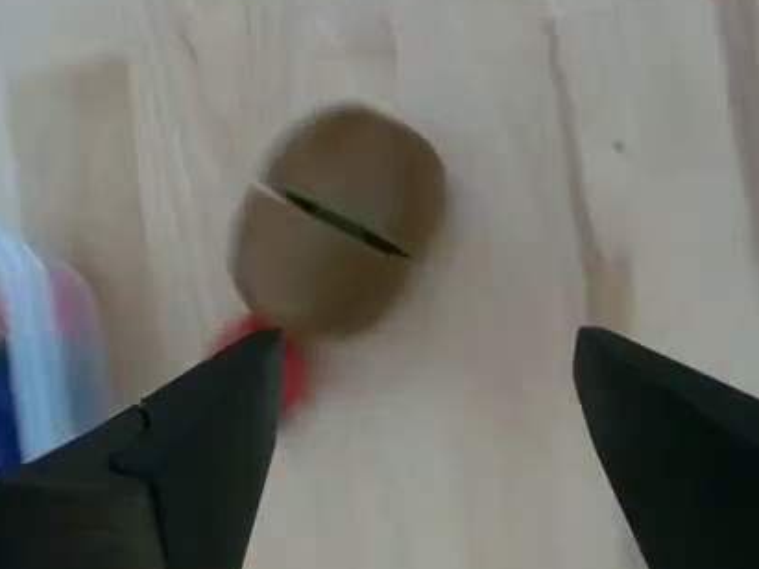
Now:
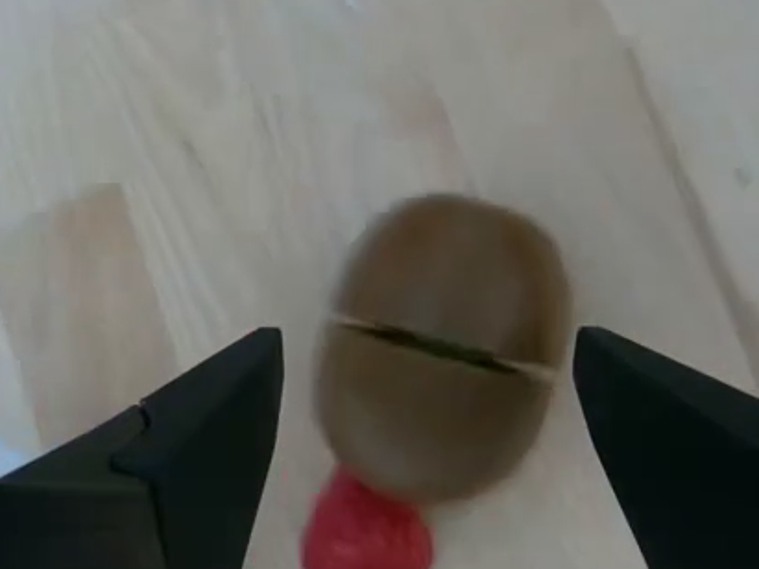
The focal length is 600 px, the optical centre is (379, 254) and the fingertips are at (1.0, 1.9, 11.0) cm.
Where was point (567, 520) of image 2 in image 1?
[418, 372]
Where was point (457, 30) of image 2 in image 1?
out of view
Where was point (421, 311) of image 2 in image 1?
[326, 190]
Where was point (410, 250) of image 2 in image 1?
[327, 146]
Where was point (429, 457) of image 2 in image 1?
[315, 303]
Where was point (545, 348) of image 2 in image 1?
[416, 234]
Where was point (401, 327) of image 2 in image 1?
[306, 199]
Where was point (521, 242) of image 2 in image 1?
[413, 155]
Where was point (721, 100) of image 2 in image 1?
[616, 81]
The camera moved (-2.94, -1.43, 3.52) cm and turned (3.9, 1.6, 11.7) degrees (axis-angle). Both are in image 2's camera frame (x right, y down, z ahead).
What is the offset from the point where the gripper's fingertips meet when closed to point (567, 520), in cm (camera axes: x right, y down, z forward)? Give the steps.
In image 1: (418, 372)
Lens distortion: small
Corrected for the turn = (418, 372) rotated by (-3.9, -1.6, -11.7) degrees = (429, 406)
Parallax in x = 429 - 567 = -138 px
Pixels from centre = 429 - 379 = 50 px
Depth = (focal length * move right - pixels from centre * move ahead) / parallax = (600 * (-2.94) - 50 * 3.52) / (-138) = (-1764 - 176) / (-138) = -1940 / (-138) = 14.1 cm
Right of the camera = (x - centre x) * depth / focal length = (567 - 379) * 14.1 / 600 = 4.4 cm
Down from the camera = (y - centre y) * depth / focal length = (520 - 254) * 14.1 / 600 = 6.3 cm
From the fingertips = (right, down, depth) - fingertips = (4.4, 6.3, 14.1) - (1.0, 1.9, 11.0) = (3.4, 4.4, 3.1) cm
Between the fingers? no
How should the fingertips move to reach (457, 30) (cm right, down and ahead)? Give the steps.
In image 1: out of view, so can't triangulate
Depth ≈ 15.5 cm
Right of the camera = (x - centre x) * depth / focal length = (457 - 379) * 15.5 / 600 = 2.0 cm
Down from the camera = (y - centre y) * depth / focal length = (30 - 254) * 15.5 / 600 = -5.8 cm
From the fingertips = (right, down, depth) - fingertips = (2.0, -5.8, 15.5) - (1.0, 1.9, 11.0) = (1.0, -7.7, 4.5) cm
Between the fingers? no
